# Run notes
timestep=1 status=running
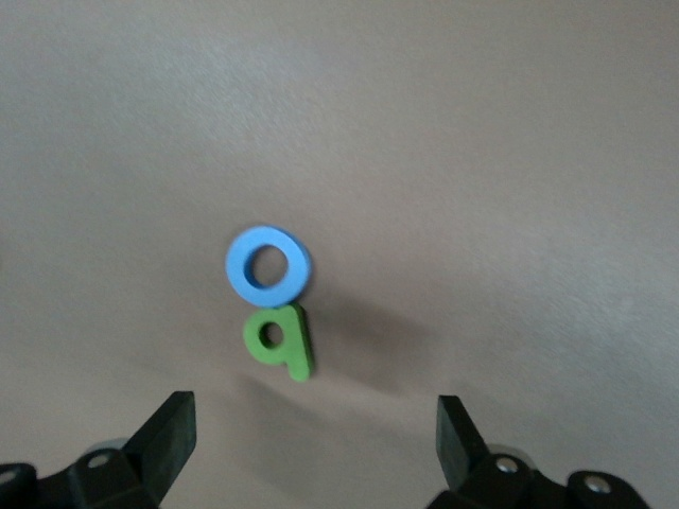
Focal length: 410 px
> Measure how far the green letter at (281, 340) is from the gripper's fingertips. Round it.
Something like 3 centimetres.
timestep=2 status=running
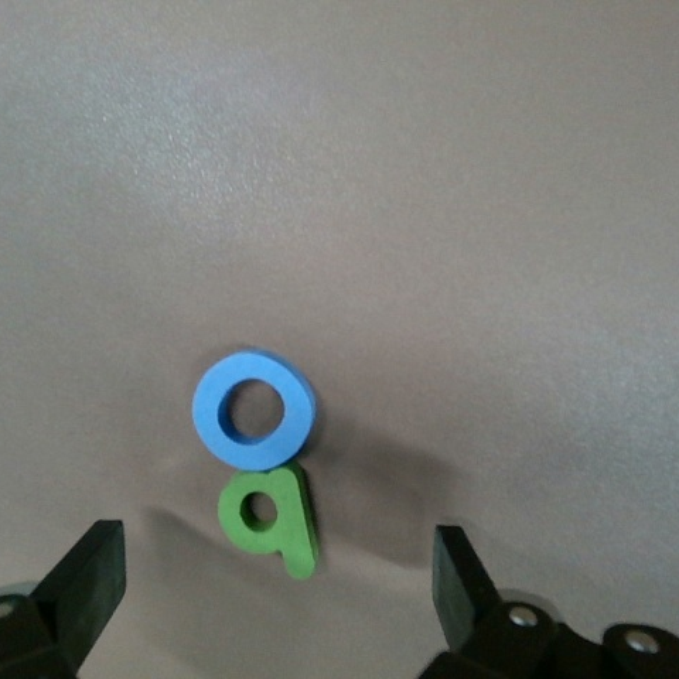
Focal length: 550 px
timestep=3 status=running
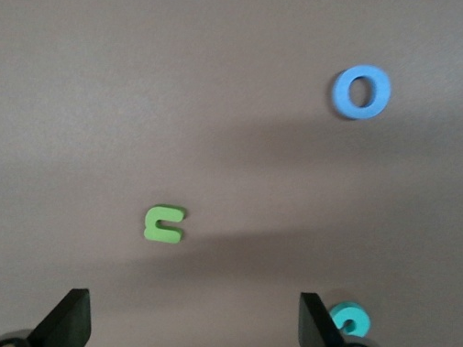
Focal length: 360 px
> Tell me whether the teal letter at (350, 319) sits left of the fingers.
no
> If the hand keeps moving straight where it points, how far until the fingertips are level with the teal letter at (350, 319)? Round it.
7 centimetres or so.
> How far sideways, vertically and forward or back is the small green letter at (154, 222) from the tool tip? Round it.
3 centimetres left, 2 centimetres up and 7 centimetres forward in the hand's frame.
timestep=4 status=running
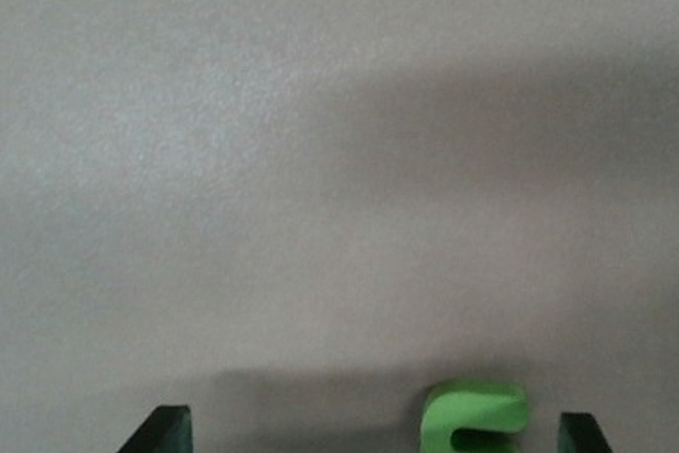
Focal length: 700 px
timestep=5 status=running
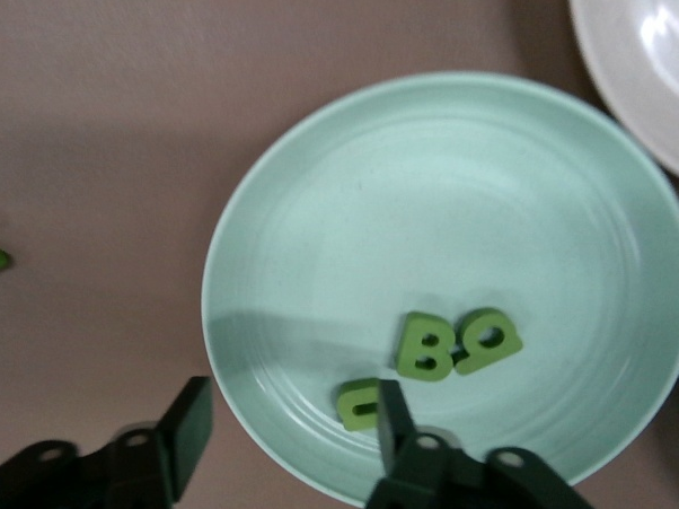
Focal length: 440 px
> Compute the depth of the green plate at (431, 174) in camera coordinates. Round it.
It's 18 centimetres away.
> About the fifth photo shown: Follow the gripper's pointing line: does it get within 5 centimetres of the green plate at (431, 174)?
no
